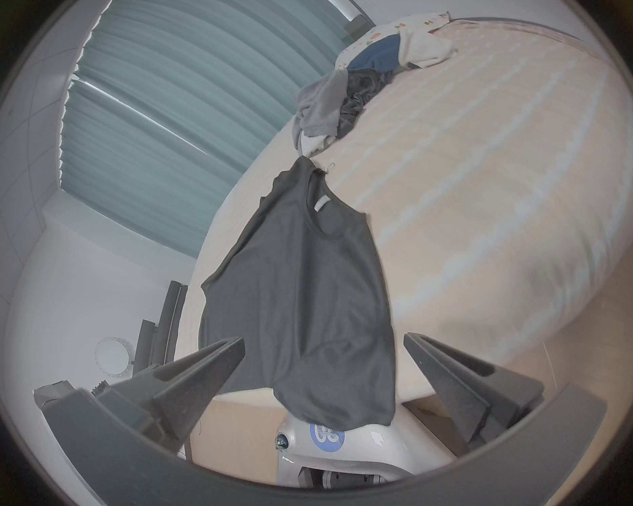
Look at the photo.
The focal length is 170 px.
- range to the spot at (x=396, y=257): 166 mm
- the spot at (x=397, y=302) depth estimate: 147 mm
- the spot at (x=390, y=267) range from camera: 167 mm
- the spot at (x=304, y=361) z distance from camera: 185 mm
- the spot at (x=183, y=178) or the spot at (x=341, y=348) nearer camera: The spot at (x=341, y=348)
